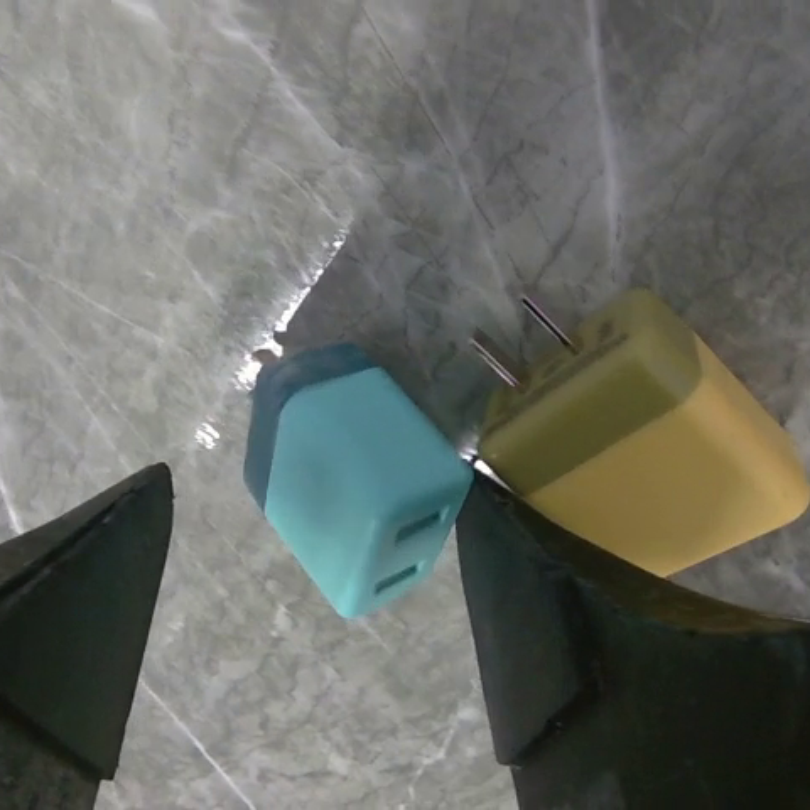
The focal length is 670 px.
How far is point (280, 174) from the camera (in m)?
0.141
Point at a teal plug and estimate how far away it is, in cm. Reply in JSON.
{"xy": [356, 480], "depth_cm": 11.6}
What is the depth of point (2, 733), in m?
0.077
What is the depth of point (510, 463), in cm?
12.6
